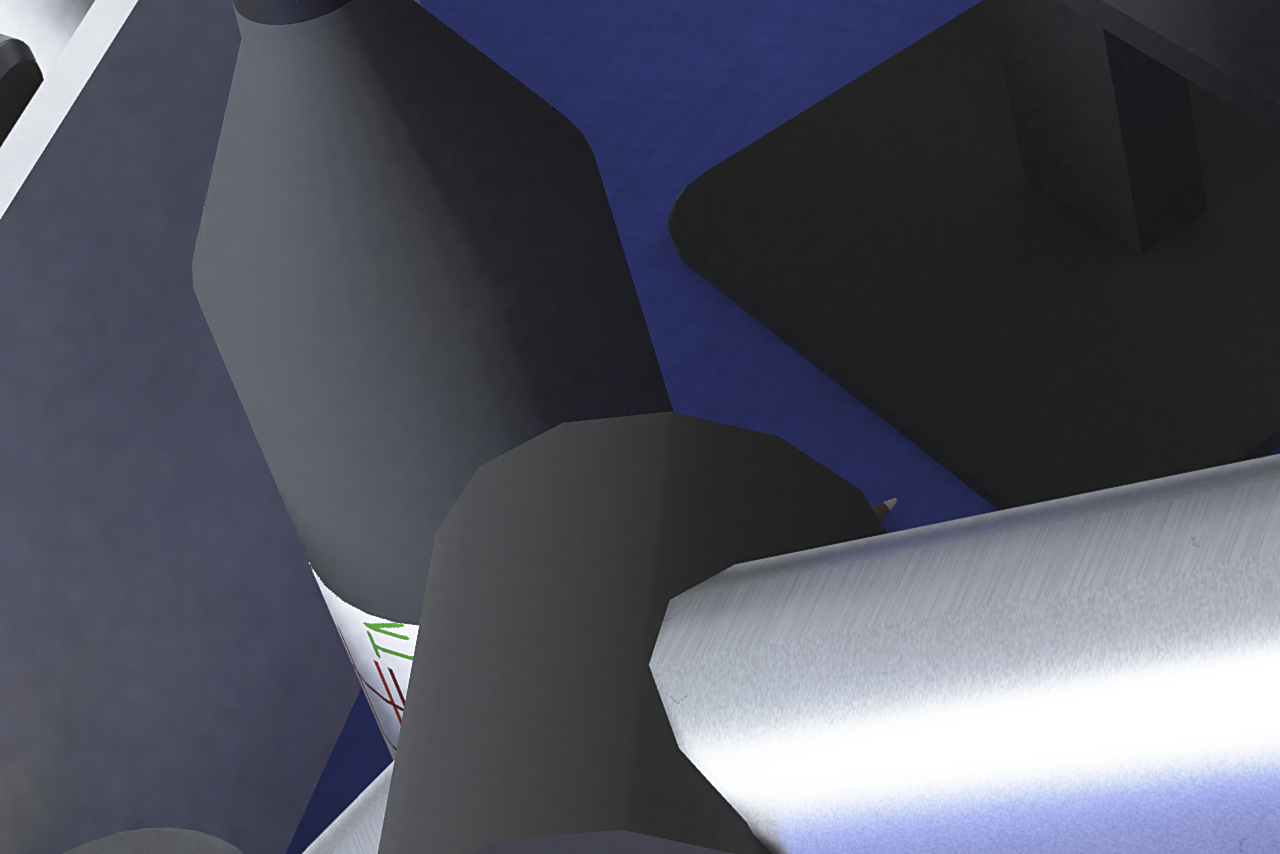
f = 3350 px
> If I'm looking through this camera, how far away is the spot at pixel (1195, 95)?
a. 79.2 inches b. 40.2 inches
b. 40.2 inches
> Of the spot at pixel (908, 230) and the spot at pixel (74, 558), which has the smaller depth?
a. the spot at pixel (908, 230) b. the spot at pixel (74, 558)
b. the spot at pixel (74, 558)
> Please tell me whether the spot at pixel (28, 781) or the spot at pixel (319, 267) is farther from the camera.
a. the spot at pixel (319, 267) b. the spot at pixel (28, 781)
b. the spot at pixel (28, 781)
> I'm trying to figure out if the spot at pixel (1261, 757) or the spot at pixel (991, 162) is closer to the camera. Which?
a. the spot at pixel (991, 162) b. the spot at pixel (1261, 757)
b. the spot at pixel (1261, 757)
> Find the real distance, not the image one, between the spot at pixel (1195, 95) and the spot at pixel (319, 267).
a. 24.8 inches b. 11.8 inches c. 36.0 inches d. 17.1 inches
d. 17.1 inches
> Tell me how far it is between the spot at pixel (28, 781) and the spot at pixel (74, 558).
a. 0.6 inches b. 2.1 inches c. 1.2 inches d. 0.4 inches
b. 2.1 inches
